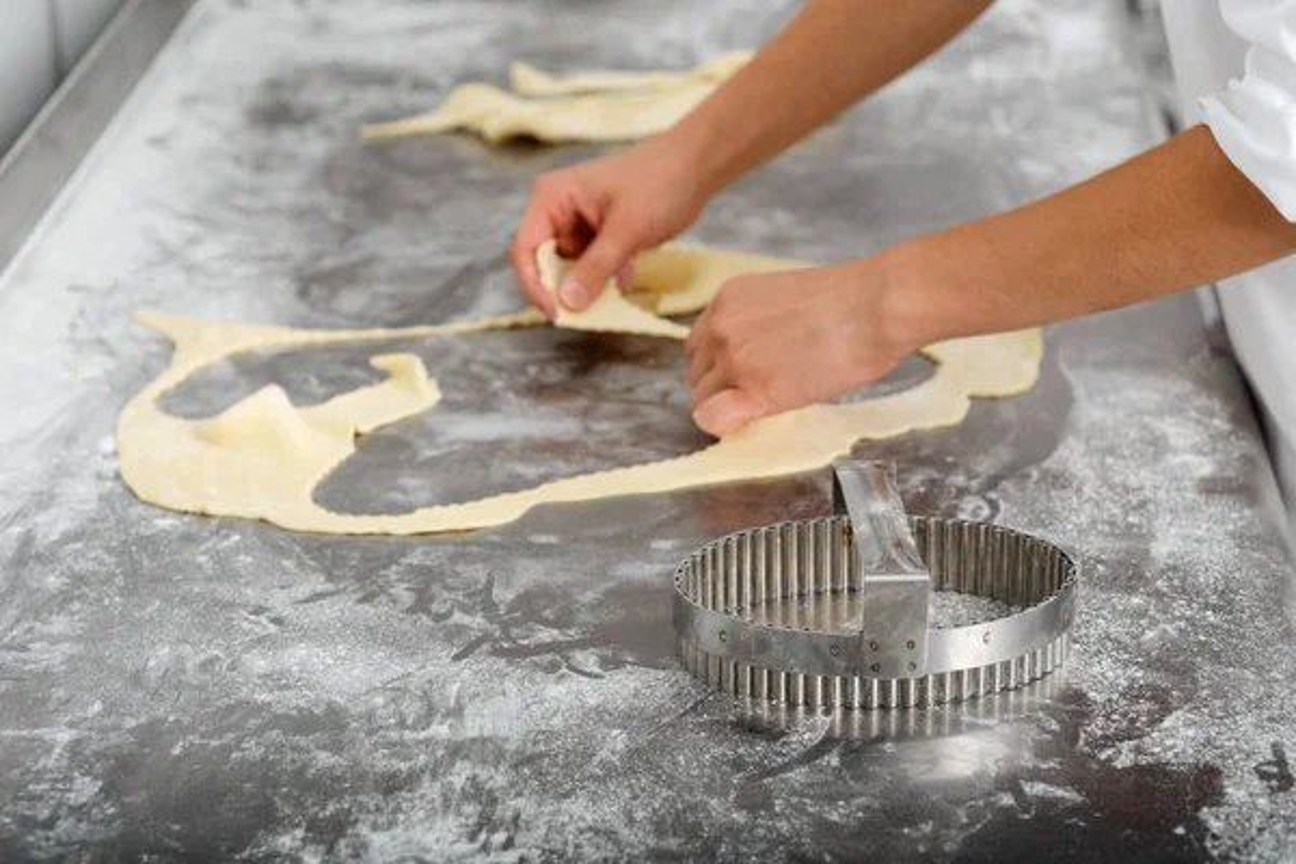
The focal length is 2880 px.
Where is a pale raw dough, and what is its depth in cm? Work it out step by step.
Pixel: (325, 435)
Edge pixels: (117, 448), (1037, 370)
Size in pixels = sqrt((1037 - 117)^2 + (448 - 370)^2) = 923 px
Physical size ≈ 48.2 cm
Distance from the camera = focal length * physical size / size in pixels = 2880 * 48.2 / 923 = 150.4 cm
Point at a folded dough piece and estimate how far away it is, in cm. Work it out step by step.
Pixel: (569, 106)
Edge pixels: (361, 132), (746, 59)
Size in pixels = sqrt((746 - 361)^2 + (132 - 59)^2) = 392 px
Physical size ≈ 27.8 cm
Distance from the camera = focal length * physical size / size in pixels = 2880 * 27.8 / 392 = 204.2 cm
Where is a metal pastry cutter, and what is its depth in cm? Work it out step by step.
Pixel: (869, 605)
Edge pixels: (675, 610), (1072, 601)
Size in pixels = sqrt((1072 - 675)^2 + (610 - 601)^2) = 397 px
Physical size ≈ 17.4 cm
Distance from the camera = focal length * physical size / size in pixels = 2880 * 17.4 / 397 = 126.2 cm
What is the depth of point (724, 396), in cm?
148.2
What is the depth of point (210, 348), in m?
1.626
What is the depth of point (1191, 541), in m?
1.385
